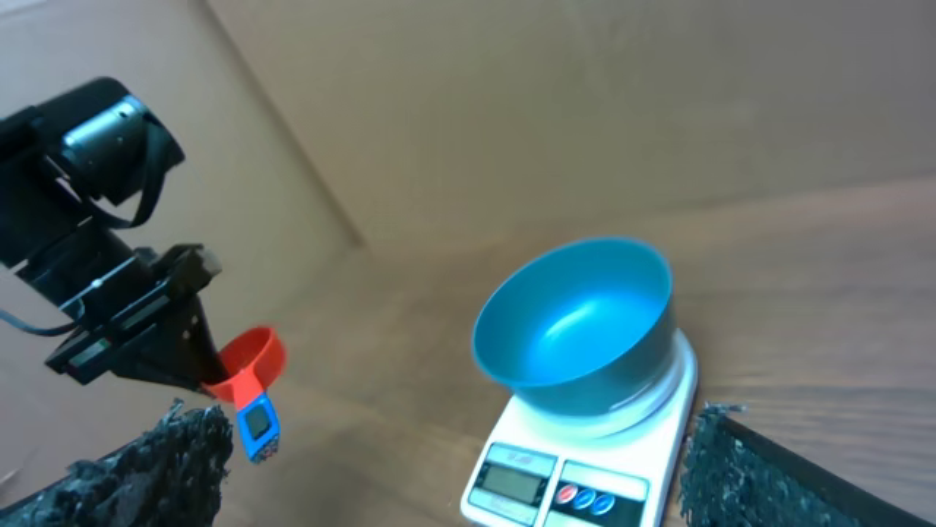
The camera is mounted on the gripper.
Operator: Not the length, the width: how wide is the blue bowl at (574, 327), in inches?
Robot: about 6.4 in
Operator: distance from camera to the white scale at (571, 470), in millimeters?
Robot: about 353 mm
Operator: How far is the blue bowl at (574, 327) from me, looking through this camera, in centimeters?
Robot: about 44.4 cm
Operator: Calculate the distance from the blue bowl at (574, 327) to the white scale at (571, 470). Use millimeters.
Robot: about 133 mm
